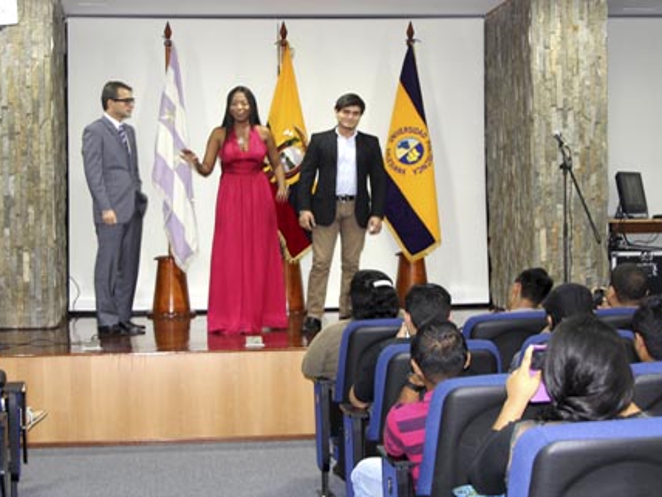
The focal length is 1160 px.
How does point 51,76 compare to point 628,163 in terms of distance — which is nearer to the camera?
point 51,76

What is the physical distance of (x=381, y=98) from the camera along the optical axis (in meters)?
9.72

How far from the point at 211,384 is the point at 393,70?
435 centimetres

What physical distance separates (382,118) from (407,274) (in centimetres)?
146

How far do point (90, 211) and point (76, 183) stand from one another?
0.25 metres

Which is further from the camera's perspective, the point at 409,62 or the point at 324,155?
the point at 409,62

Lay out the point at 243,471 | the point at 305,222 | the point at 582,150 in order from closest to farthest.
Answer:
1. the point at 243,471
2. the point at 305,222
3. the point at 582,150

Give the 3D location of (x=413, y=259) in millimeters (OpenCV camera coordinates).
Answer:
(639, 84, 8931)

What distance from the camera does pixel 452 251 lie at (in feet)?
32.3

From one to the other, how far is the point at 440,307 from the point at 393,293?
28.4 inches

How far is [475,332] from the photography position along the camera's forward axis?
4.14 m

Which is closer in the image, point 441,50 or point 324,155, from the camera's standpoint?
point 324,155

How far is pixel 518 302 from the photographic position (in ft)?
16.0

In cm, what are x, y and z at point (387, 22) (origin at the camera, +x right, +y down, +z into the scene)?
(48, -190, 975)

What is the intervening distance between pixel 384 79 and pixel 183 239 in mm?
2498

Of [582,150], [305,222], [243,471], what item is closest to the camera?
[243,471]

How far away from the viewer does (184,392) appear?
6.15 meters

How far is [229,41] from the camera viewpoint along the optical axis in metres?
9.60

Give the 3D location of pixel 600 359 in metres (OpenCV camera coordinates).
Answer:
(0.52, 0.21, 2.21)

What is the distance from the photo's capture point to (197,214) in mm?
9552

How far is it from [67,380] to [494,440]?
4.14 metres

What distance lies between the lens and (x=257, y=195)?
7.33 meters

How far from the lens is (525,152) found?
8742 millimetres
